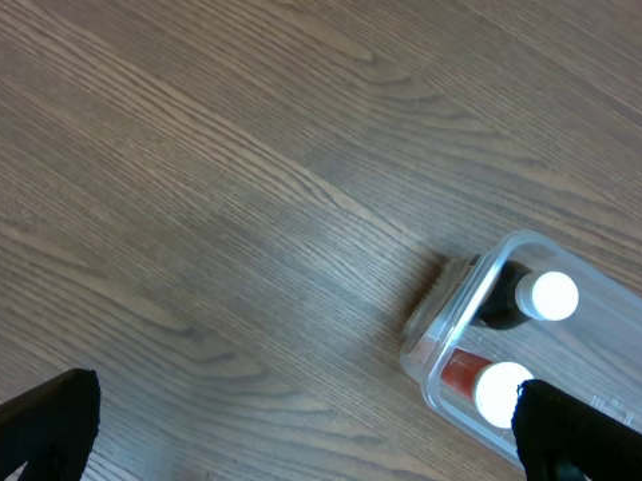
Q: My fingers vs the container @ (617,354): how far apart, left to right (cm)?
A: 27.6 cm to the right.
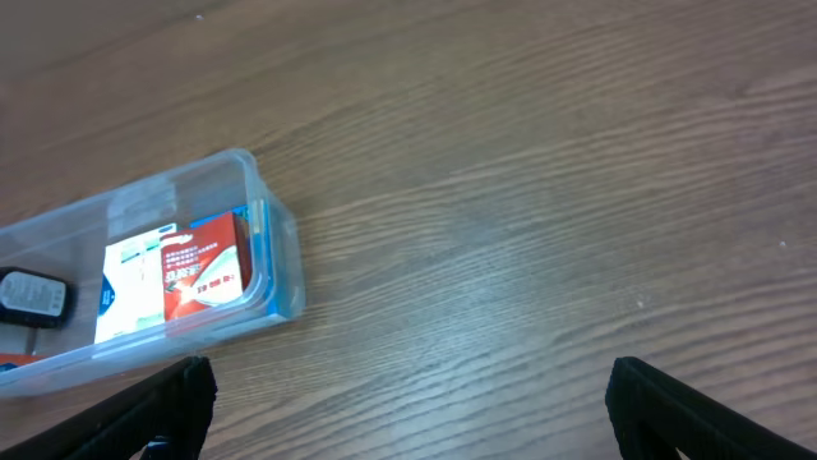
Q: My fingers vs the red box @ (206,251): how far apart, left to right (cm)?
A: 16.6 cm to the left.
